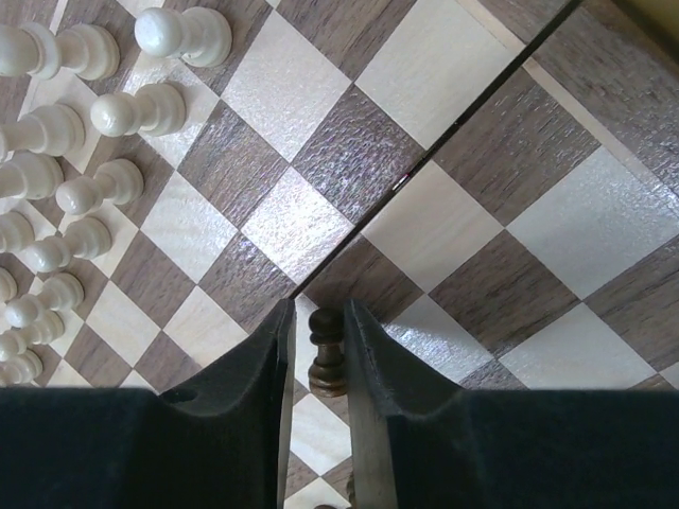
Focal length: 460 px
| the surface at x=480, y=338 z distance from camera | 14 centimetres. |
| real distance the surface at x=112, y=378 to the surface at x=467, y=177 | 17 centimetres. |
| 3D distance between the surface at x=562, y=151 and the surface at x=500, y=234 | 3 centimetres. |
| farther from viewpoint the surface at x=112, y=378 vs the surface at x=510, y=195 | The surface at x=112, y=378. |
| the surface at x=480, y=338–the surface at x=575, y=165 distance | 6 centimetres. |
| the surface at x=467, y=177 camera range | 13 centimetres. |
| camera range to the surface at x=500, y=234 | 13 centimetres. |
